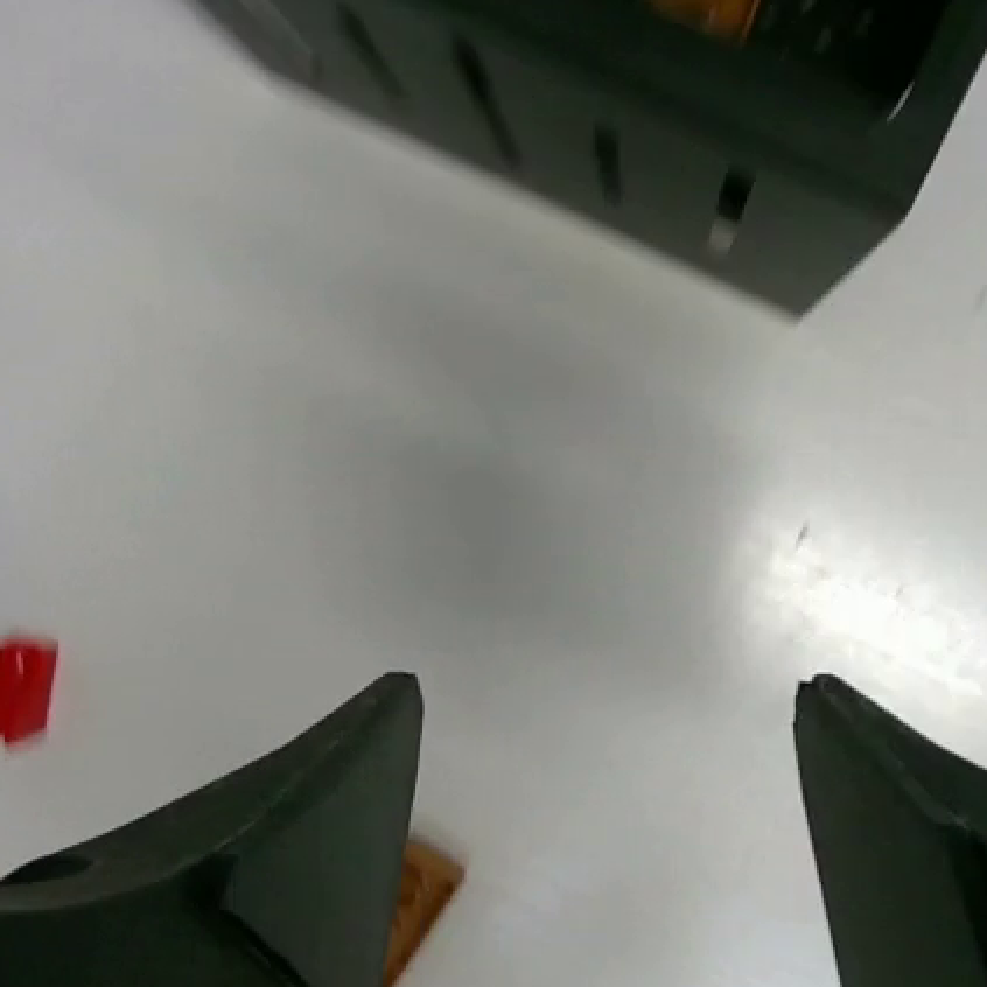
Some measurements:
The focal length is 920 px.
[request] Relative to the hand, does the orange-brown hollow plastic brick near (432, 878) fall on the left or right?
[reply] Left
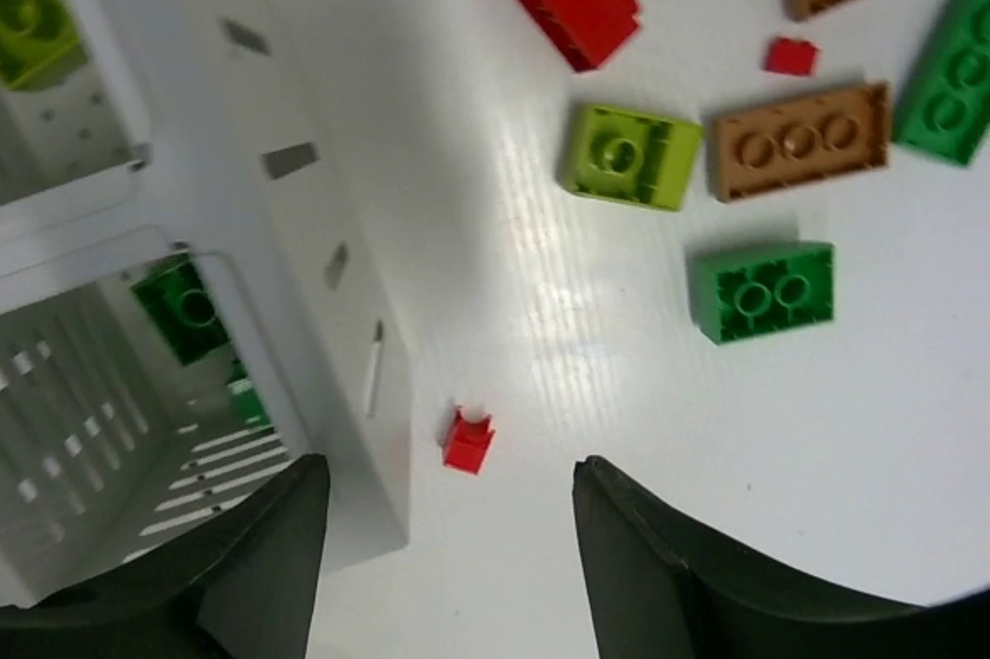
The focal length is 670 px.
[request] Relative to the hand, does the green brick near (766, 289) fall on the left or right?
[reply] Right
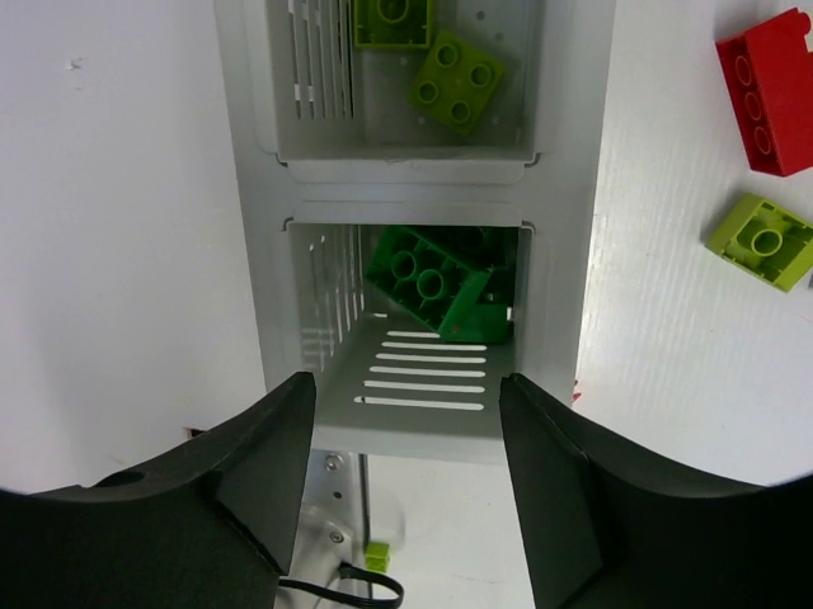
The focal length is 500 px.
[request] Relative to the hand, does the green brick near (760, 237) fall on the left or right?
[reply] Right
